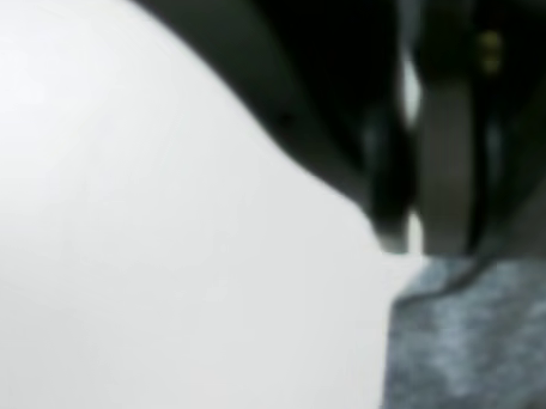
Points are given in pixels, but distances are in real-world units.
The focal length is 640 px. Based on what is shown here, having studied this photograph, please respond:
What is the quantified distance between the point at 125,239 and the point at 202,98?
0.030m

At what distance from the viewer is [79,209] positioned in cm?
13.2

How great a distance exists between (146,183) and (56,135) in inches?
0.76

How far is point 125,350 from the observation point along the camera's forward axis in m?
0.130

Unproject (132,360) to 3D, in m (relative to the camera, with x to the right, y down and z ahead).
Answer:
(-0.025, 0.028, 0.130)

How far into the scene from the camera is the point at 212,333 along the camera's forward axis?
126 mm

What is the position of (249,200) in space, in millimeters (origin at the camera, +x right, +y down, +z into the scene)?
(-4, -1, 124)

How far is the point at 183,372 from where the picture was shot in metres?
0.128

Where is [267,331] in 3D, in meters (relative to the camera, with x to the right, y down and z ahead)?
(-0.001, 0.023, 0.124)

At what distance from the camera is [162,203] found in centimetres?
12.8

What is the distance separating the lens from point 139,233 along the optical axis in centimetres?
12.9

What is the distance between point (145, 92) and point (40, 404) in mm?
60

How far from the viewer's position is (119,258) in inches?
5.13

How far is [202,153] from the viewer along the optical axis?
12.6 centimetres

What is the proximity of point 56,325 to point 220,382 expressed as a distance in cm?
3.2

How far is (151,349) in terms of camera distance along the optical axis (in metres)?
0.129
